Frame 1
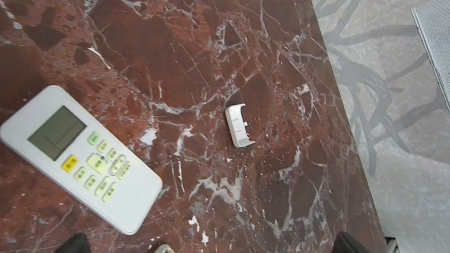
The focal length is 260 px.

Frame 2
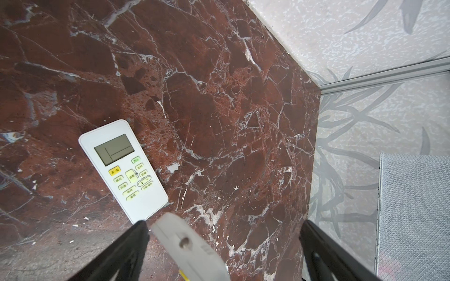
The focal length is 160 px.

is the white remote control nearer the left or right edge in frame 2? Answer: left
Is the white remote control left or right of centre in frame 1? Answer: left
